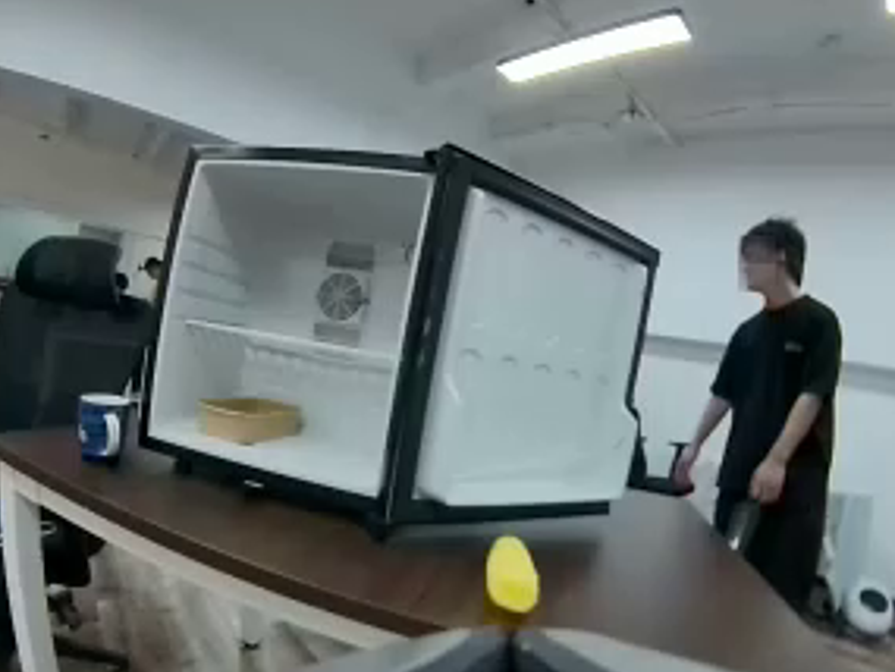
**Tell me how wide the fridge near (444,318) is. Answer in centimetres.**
47.5

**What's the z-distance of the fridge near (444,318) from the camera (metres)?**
0.546

